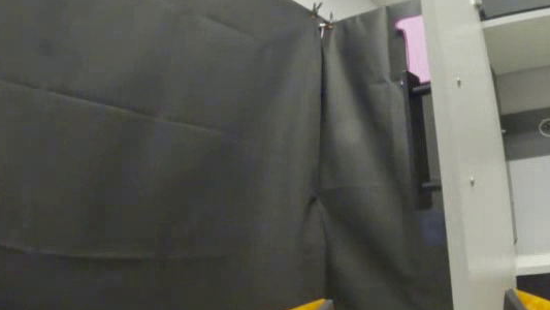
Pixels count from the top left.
- estimated depth of the surface at (x=272, y=248): 98.0 cm
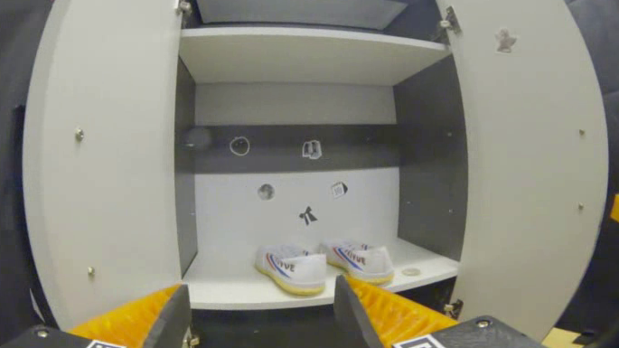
- estimated depth of the surface at (x=401, y=21): 60.9 cm
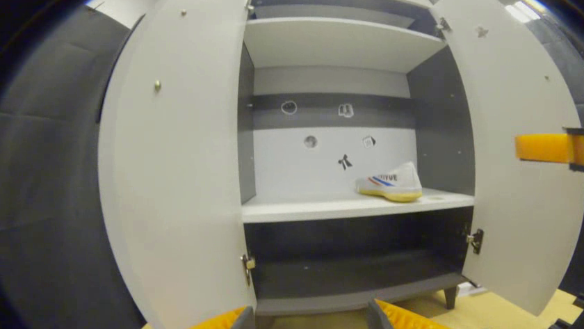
- estimated depth of the surface at (x=315, y=222): 54.0 cm
